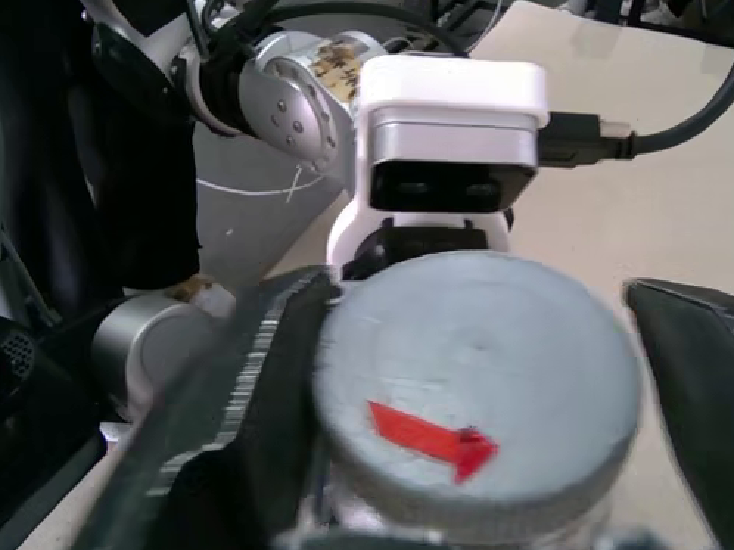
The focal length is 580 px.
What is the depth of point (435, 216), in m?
0.181
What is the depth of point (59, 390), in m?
0.364
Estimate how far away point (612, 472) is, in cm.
7.5
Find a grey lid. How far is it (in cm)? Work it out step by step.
Location: (485, 341)
Edges: (316, 398), (638, 398)
Size in the image = 638 - 316 = 322 px
Actual size ≈ 4.4 cm
Distance = focal length · actual size / size in the image = 580 · 4.4 / 322 = 7.9 cm
